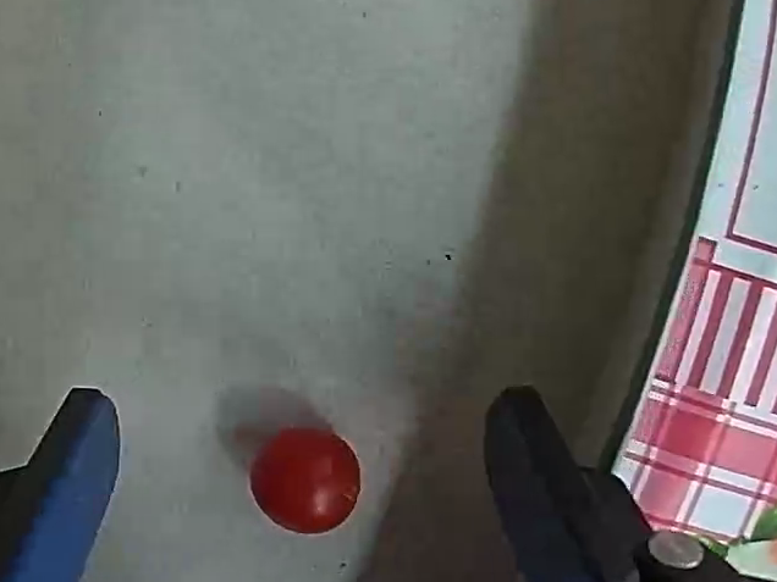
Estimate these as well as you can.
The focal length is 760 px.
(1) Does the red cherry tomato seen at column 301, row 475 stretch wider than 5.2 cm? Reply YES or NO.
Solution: NO
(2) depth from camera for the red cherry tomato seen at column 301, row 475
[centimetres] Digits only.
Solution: 14.0
